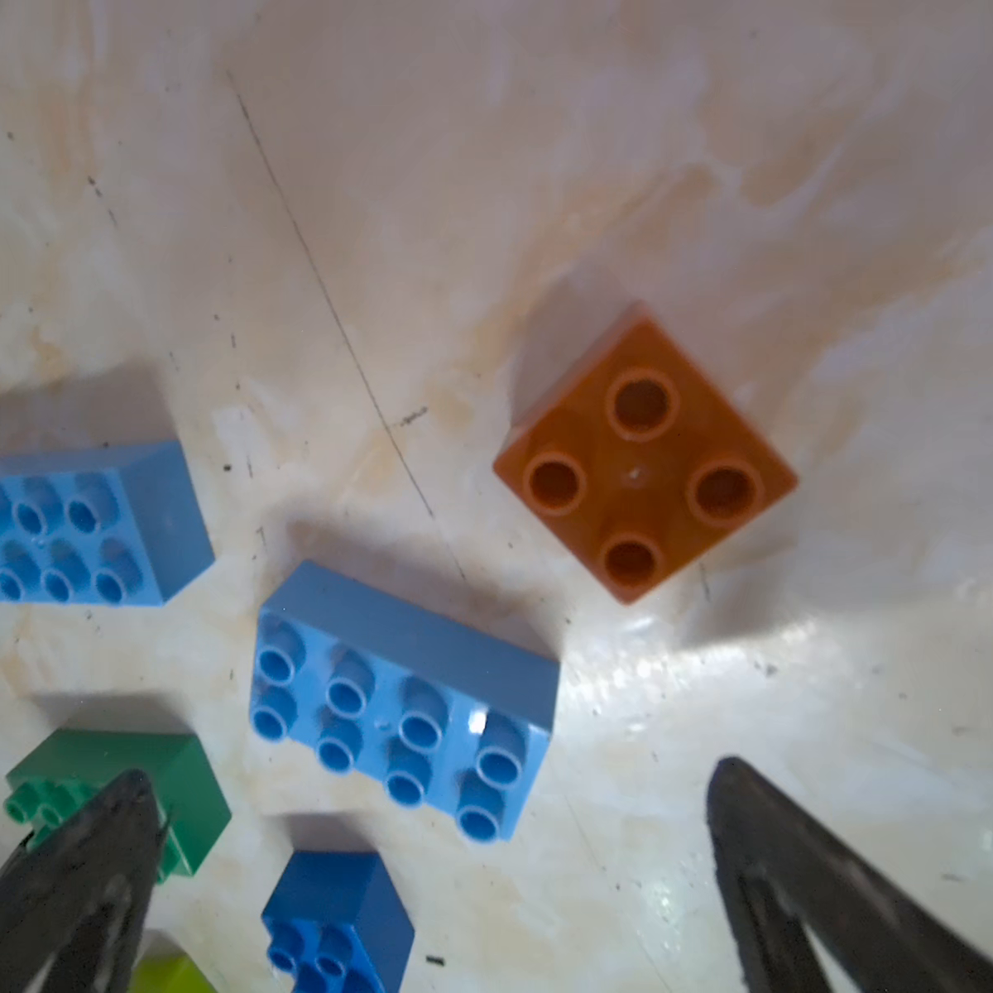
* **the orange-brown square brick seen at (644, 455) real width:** 31 millimeters
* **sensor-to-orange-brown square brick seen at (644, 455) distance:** 82 millimeters
